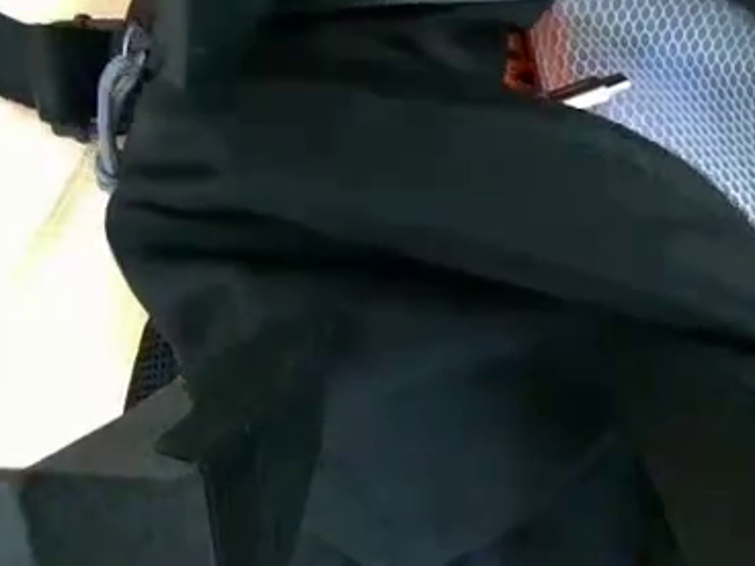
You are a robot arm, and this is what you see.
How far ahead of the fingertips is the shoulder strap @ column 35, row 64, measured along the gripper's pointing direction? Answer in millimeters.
Around 89 millimeters
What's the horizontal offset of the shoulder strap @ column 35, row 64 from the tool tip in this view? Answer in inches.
Left by 4.4 inches
